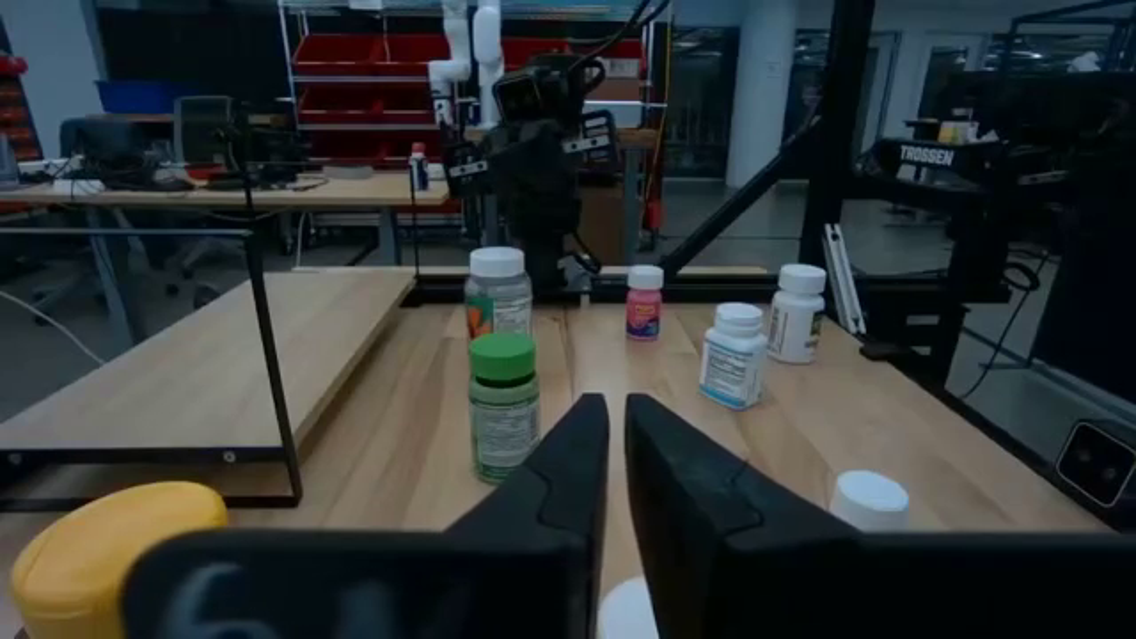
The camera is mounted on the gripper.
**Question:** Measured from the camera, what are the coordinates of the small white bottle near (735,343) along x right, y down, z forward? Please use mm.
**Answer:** [139, 15, 488]

